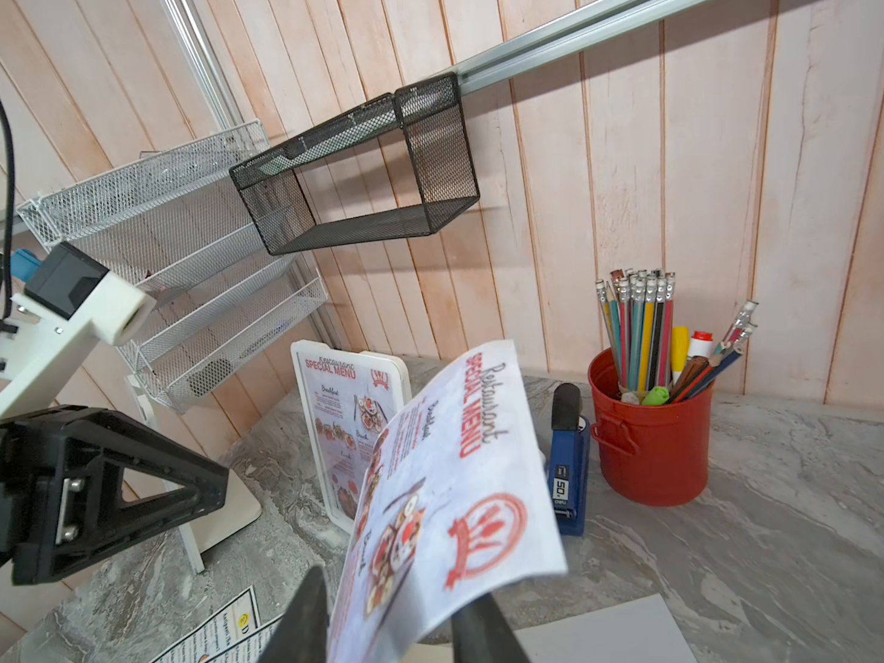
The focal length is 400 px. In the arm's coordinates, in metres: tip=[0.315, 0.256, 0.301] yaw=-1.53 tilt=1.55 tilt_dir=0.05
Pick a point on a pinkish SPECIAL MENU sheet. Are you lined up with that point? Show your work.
Pinkish SPECIAL MENU sheet: at (464, 500)
Where the gripper would land if lowered straight down: (395, 587)
Offset right in the picture ≈ 0.021 m
Offset up in the picture ≈ 0.008 m
Picture right, in the arm's axes = (cos(yaw), sin(yaw)) = (cos(-1.53), sin(-1.53)) = (0.041, -0.999)
Picture up, in the arm's axes = (-sin(yaw), cos(yaw)) = (0.999, 0.041)
Move = offset right * picture right + offset up * picture up = 0.021 * (0.041, -0.999) + 0.008 * (0.999, 0.041) = (0.009, -0.021) m
Goal = tip + move = (0.315, 0.256) + (0.009, -0.021) = (0.324, 0.235) m
Distance to move = sqrt(0.009^2 + (-0.021)^2) = 0.023 m
Lined up (within 0.02 m)? 0.023 >= 0.02, so no
